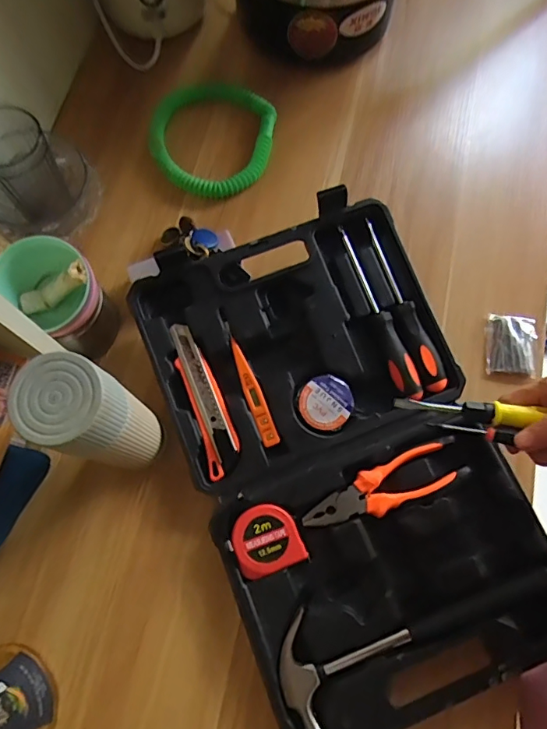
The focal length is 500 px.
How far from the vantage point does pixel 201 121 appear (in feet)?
1.957

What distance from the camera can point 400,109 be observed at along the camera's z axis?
0.614 m

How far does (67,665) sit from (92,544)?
10.1 cm

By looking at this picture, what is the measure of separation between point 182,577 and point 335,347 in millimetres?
257

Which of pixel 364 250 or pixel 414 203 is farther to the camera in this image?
pixel 414 203

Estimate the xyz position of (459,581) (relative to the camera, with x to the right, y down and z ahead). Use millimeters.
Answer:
(162, 189, 432)

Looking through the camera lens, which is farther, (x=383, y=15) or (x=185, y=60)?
(x=185, y=60)

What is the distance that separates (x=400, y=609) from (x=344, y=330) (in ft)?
0.832

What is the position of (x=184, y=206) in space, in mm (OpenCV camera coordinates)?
(-102, -181, 567)

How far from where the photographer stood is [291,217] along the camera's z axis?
58.3 cm

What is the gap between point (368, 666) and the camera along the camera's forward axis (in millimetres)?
414

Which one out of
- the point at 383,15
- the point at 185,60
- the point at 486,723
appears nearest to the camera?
the point at 486,723

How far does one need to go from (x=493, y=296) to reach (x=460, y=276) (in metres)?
0.042

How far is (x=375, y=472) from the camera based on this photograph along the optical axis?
0.462 metres

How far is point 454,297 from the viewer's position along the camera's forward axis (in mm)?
553

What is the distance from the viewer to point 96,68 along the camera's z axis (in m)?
0.613

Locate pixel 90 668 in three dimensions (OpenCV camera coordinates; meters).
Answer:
(-0.161, 0.268, 0.438)

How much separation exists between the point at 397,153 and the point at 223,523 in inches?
18.40

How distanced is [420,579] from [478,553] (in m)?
0.057

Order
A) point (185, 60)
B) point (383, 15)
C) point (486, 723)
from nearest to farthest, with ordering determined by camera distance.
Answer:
point (486, 723), point (383, 15), point (185, 60)

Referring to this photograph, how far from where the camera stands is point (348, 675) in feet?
1.353

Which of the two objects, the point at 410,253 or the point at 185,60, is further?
the point at 185,60

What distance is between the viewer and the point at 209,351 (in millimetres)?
479
